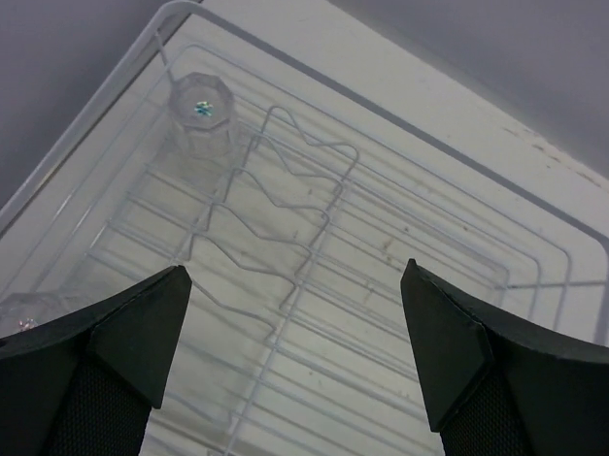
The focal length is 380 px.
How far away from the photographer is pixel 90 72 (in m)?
0.370

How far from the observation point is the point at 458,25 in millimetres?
416

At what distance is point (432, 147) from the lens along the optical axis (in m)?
0.423

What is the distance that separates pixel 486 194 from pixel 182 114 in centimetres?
33.0

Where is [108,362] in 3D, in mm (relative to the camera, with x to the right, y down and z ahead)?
(-49, 34, 95)

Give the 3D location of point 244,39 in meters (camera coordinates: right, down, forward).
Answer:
(-0.065, -0.205, 0.412)

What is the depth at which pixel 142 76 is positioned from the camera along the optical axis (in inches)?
15.07

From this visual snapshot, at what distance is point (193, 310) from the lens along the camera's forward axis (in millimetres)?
331

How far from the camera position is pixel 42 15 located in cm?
29.4

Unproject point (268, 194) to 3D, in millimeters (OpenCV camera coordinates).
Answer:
(-35, -32, 370)

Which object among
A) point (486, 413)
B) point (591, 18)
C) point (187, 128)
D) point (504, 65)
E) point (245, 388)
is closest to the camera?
point (486, 413)

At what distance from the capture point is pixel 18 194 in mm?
336

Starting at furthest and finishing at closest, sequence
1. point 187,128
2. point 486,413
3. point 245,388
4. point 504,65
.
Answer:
point 504,65 → point 245,388 → point 187,128 → point 486,413

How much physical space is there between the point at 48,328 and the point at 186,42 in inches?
15.07

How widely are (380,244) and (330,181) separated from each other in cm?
8.2

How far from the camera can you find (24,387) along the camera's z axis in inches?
2.71

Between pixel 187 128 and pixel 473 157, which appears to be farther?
pixel 473 157

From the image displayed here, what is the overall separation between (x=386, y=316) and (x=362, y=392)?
73 mm

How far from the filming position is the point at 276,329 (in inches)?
13.38

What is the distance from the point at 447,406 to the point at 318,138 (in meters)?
0.332

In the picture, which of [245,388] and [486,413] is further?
[245,388]

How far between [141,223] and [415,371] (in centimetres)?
28.8
